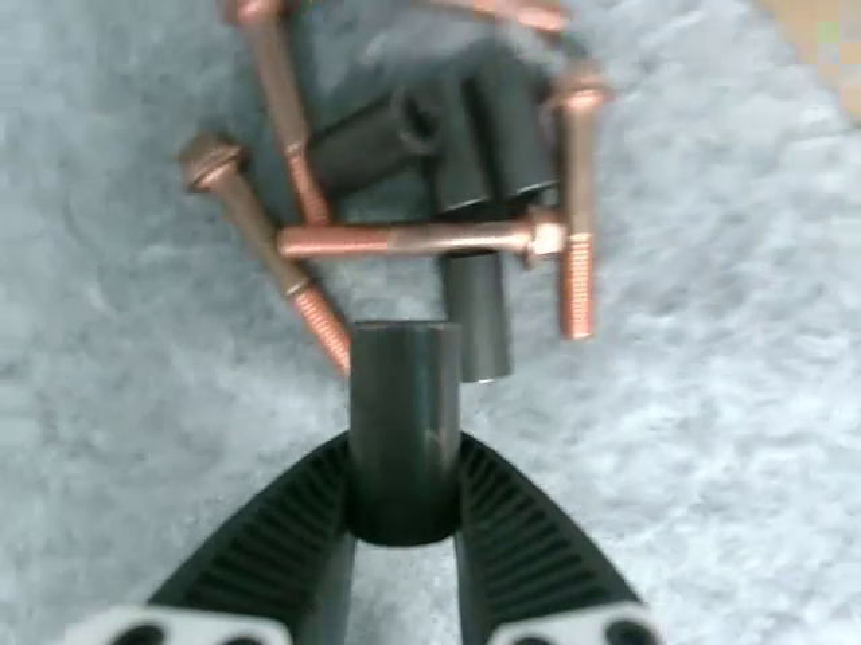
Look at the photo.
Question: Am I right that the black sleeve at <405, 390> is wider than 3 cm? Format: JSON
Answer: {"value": false}

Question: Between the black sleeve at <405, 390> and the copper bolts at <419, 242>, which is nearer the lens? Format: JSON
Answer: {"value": "black sleeve"}

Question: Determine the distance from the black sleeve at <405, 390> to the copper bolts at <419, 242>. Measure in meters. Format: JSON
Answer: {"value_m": 0.067}

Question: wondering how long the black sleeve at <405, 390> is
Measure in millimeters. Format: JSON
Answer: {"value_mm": 39}

